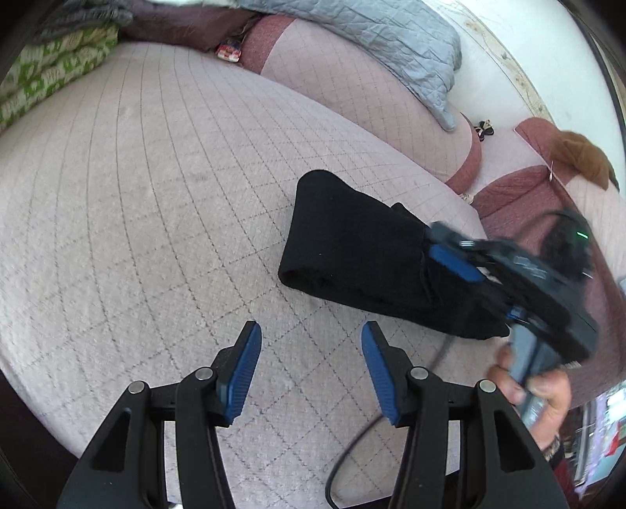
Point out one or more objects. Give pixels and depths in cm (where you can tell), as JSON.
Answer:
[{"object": "black pants", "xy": [352, 243], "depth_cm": 21.2}, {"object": "pink headboard cushions", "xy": [352, 102], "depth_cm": 50.6}, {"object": "pale quilted bed cover", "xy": [157, 196], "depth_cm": 17.8}, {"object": "black cable", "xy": [347, 449]}, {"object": "grey quilted pillow", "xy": [376, 43]}]

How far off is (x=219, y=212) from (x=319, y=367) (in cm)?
15.7

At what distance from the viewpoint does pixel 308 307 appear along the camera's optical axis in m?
0.20

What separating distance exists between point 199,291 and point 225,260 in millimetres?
35

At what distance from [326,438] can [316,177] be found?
0.23 m

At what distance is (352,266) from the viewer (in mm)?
204

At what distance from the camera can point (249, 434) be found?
12.6cm

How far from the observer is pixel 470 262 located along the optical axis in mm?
192

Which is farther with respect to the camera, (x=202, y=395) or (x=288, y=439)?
(x=288, y=439)

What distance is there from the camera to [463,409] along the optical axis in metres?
0.06

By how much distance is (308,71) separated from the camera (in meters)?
0.45

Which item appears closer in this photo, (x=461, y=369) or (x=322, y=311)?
(x=322, y=311)

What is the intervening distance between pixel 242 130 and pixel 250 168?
0.08 metres

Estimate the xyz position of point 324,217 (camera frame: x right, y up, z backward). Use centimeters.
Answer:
(1.1, 4.0, -20.9)

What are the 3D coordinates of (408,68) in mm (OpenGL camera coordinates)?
(238, 478, -412)

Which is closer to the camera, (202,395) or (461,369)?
(202,395)

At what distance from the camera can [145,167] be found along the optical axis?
18.4cm

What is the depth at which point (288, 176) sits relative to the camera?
0.28 meters
